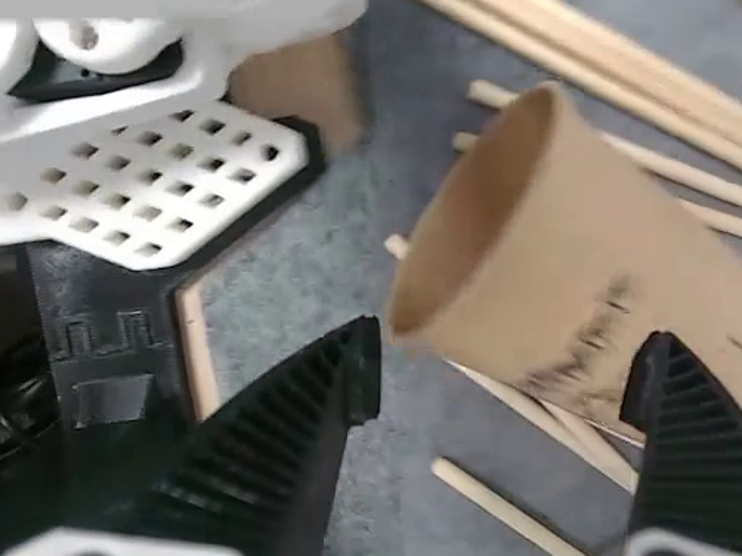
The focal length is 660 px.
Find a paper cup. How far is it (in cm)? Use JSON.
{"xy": [596, 277], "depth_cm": 14.0}
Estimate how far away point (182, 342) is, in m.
0.20
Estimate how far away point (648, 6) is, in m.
0.20
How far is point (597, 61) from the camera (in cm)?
19.7
